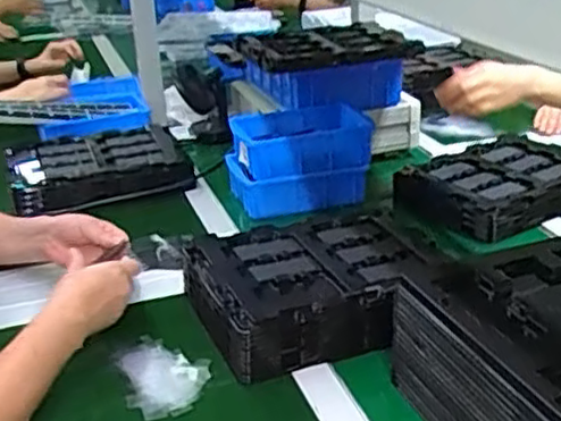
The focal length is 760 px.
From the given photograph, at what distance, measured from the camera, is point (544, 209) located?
1088mm

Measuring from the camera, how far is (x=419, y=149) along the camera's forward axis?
4.607 ft

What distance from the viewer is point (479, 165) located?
1.21 m

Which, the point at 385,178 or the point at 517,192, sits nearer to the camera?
the point at 517,192

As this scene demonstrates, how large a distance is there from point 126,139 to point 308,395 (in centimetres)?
72.4

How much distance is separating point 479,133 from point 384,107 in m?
0.28

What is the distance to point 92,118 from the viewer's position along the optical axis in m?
1.44

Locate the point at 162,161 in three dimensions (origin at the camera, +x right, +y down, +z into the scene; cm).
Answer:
(-19.0, -7.9, 126.1)

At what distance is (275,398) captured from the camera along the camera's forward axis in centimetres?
75.0

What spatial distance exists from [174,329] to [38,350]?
0.610 ft

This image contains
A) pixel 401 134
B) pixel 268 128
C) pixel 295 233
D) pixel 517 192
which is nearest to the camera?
pixel 295 233

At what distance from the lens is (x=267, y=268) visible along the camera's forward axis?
87.7 centimetres

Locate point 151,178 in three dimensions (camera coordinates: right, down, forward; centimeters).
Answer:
(-20.3, -5.0, 123.2)

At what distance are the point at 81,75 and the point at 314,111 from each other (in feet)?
2.60

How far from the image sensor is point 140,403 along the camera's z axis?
755 mm

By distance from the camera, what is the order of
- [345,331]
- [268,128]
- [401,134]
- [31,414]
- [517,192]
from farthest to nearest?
[401,134] → [268,128] → [517,192] → [345,331] → [31,414]

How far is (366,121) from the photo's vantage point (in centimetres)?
116.2

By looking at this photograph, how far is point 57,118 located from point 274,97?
0.38m

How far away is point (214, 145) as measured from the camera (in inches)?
57.75

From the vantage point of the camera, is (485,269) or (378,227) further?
(378,227)

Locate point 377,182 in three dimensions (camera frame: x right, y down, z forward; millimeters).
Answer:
(177, -52, 1384)

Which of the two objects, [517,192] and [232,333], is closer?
[232,333]

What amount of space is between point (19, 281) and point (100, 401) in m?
0.28
